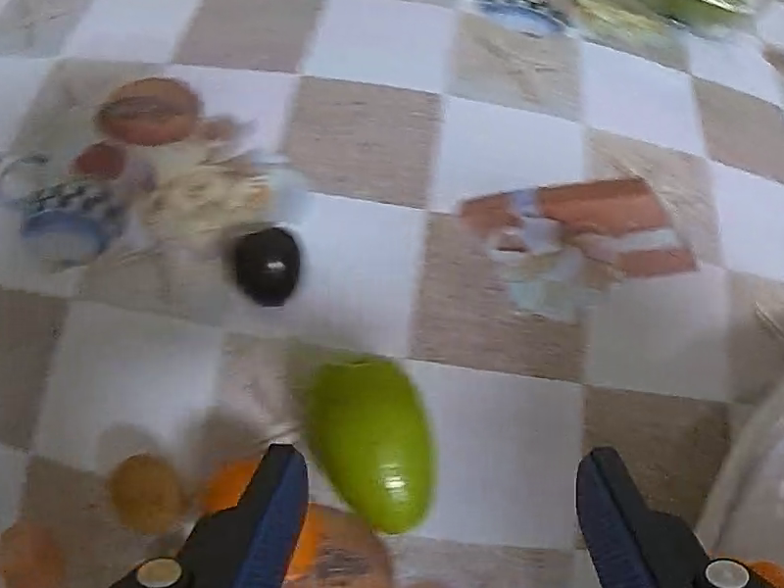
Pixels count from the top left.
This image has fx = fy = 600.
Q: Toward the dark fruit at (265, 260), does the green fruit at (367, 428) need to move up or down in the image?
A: up
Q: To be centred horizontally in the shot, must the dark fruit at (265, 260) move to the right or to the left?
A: right
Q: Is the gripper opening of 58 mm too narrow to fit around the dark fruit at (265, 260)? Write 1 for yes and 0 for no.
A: 0
